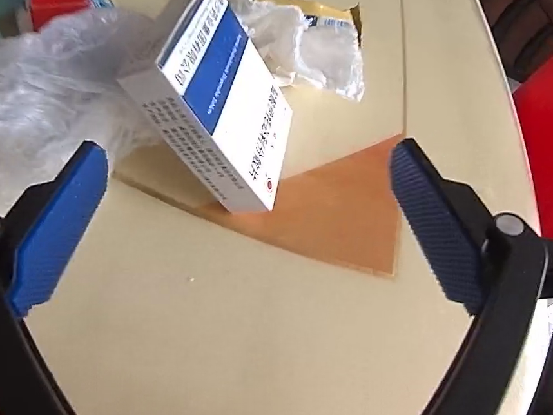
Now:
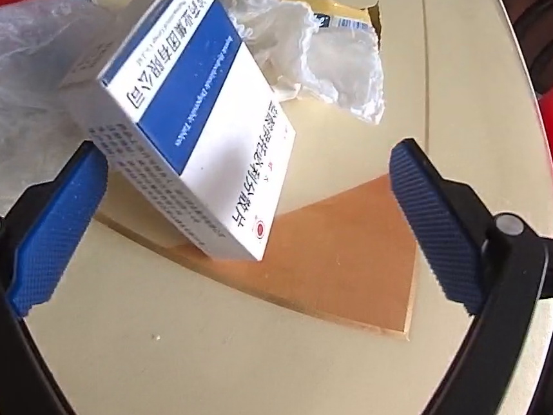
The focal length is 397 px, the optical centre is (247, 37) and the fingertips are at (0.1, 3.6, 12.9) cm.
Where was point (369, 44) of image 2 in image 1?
[350, 39]
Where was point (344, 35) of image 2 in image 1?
[329, 32]
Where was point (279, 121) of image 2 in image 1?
[279, 101]
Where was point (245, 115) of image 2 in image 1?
[253, 96]
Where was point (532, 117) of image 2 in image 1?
[502, 101]
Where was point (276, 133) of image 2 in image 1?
[277, 110]
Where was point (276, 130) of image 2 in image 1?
[277, 108]
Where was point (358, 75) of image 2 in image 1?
[341, 63]
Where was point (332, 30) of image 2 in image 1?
[320, 28]
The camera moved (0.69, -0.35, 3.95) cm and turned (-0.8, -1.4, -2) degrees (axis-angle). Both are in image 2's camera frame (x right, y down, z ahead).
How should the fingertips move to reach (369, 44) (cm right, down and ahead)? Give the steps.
In image 1: (350, 39)
Lens distortion: small
Corrected for the turn = (350, 39) rotated by (0.8, 1.4, 2) degrees = (360, 37)
Disparity in x = 360 - 369 = -9 px, too small to triangulate
Depth by eye ≈ 17.8 cm
Right of the camera = (x - centre x) · depth / focal length = (369 - 247) · 17.8 / 397 = 5.5 cm
Down from the camera = (y - centre y) · depth / focal length = (44 - 37) · 17.8 / 397 = 0.3 cm
Offset = (right, down, depth) - fingertips = (5.5, 0.3, 17.8) - (0.1, 3.6, 12.9) = (5.4, -3.3, 4.9) cm
Would closing now pinch that exact spot? no
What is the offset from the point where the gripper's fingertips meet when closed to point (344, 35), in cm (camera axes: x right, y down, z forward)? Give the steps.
In image 1: (329, 32)
Lens distortion: small
Corrected for the turn = (329, 32) rotated by (0.8, 1.4, 2) degrees = (339, 29)
Disparity in y = 29 - 35 = -6 px, too small to triangulate
Depth by eye ≈ 17.7 cm
Right of the camera = (x - centre x) · depth / focal length = (344 - 247) · 17.7 / 397 = 4.3 cm
Down from the camera = (y - centre y) · depth / focal length = (35 - 37) · 17.7 / 397 = -0.1 cm
Offset = (right, down, depth) - fingertips = (4.3, -0.1, 17.7) - (0.1, 3.6, 12.9) = (4.2, -3.7, 4.8) cm
Would closing now pinch that exact spot? no
